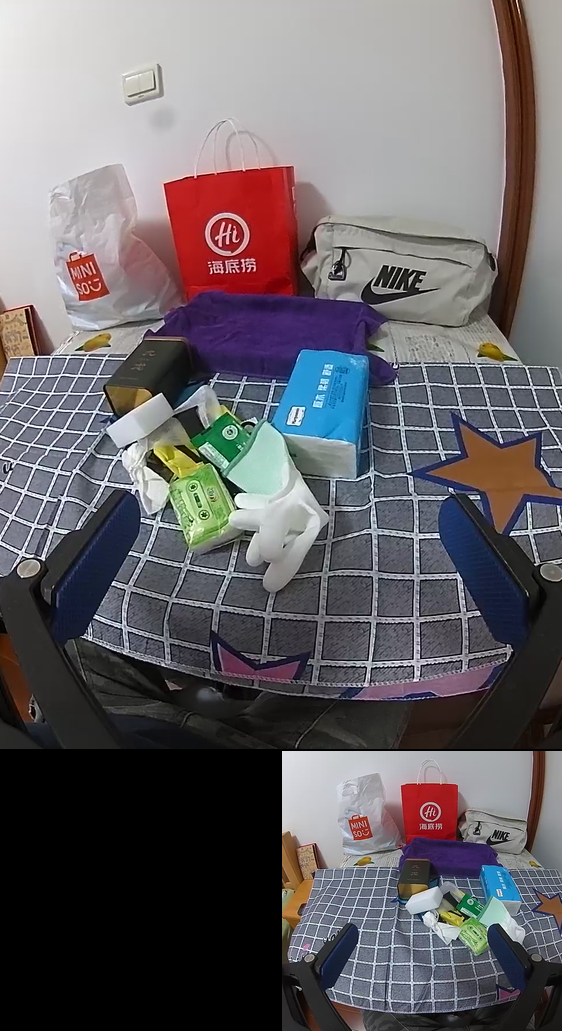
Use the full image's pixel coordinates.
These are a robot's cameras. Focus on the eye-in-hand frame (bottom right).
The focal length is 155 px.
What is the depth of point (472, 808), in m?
0.61
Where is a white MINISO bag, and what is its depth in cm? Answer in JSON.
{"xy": [363, 816], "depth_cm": 49.6}
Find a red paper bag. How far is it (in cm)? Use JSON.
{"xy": [429, 811], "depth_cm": 58.6}
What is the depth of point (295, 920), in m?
0.56
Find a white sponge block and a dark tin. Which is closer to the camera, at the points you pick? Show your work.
White sponge block: pixel (425, 903), depth: about 34.5 cm
Dark tin: pixel (413, 874), depth: about 40.8 cm
Compare the depths: 34.5 < 40.8
Closer: white sponge block
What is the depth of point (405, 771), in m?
0.57
